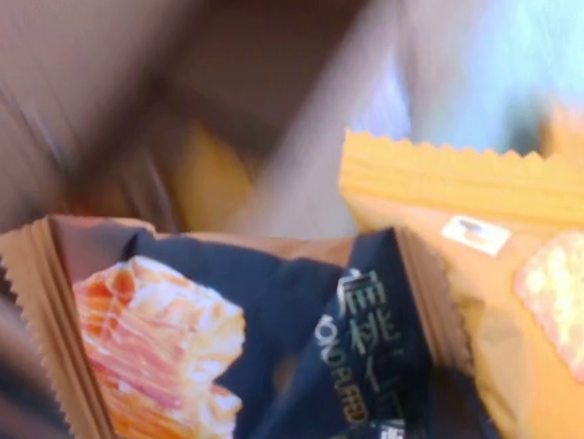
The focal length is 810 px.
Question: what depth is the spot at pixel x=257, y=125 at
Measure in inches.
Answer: around 19.8 inches

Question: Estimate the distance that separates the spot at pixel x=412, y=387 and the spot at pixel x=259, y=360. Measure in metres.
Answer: around 0.020 metres

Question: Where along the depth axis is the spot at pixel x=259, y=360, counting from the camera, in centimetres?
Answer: around 10.3 centimetres

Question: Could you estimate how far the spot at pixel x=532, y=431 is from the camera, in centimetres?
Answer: around 8.8 centimetres

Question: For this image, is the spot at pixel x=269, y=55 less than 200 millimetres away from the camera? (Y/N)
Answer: N

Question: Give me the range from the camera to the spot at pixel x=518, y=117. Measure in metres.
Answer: around 0.520 metres

